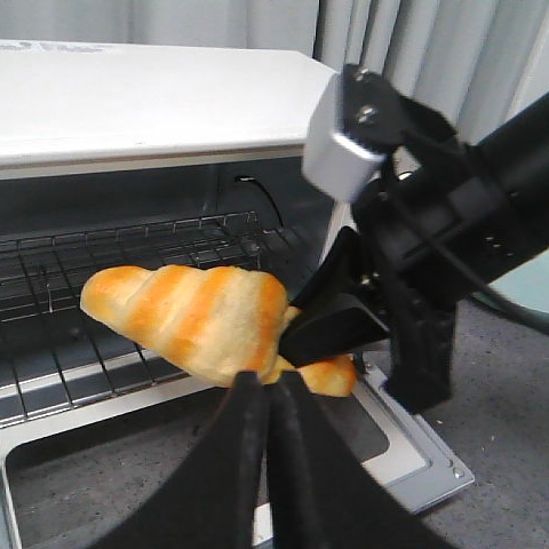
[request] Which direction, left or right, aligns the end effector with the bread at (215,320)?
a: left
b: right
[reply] a
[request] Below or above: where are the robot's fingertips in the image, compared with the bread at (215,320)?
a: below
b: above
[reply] a
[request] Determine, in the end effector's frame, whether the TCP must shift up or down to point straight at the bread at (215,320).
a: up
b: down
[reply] b
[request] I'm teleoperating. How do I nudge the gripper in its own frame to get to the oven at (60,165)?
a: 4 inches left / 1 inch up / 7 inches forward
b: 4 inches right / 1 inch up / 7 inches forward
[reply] a
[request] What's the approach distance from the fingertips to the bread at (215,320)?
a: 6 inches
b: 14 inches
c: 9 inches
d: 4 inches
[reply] a
